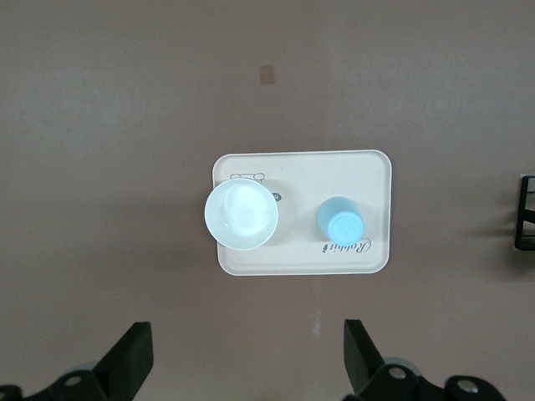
<question>How far back from the lens is the tray in millimetres?</question>
<answer>582</answer>
<question>How wide should I open the fingers to get around the white bowl in millimetres?</question>
<answer>120</answer>
<question>distance between the light blue cup at pixel (338,223) and the tray at pixel (369,251) in millimetres?</question>
<answer>133</answer>
